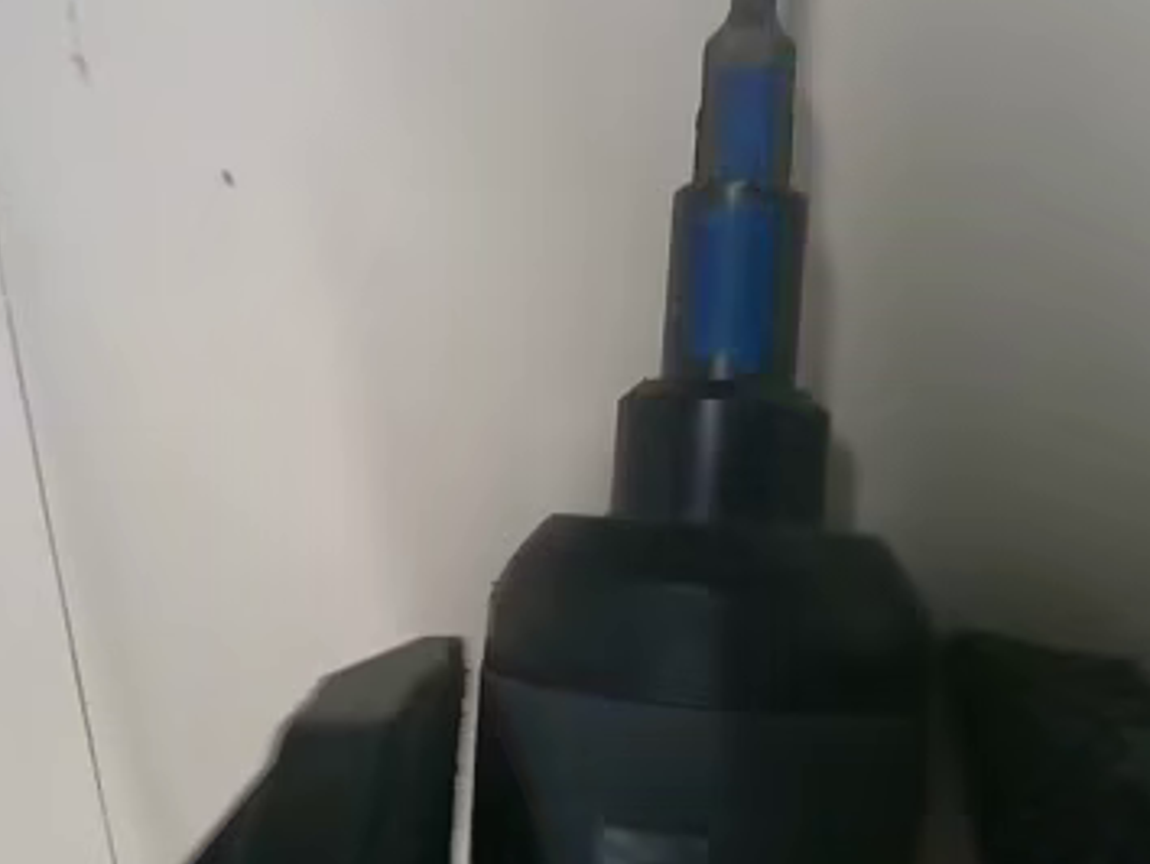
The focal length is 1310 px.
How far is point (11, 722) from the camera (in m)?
0.162
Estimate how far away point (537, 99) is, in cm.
11.1
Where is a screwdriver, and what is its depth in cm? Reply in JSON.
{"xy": [703, 758], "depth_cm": 8.2}
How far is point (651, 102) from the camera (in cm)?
10.3
